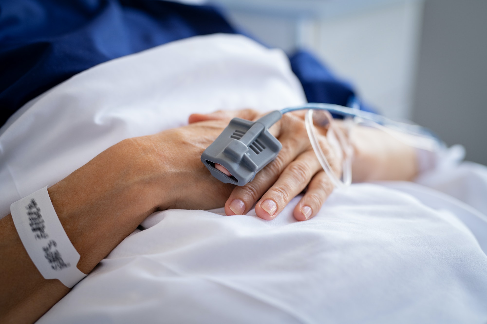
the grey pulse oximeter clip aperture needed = 3 cm
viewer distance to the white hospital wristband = 23 cm
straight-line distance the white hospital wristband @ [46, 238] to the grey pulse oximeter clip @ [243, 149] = 12 cm
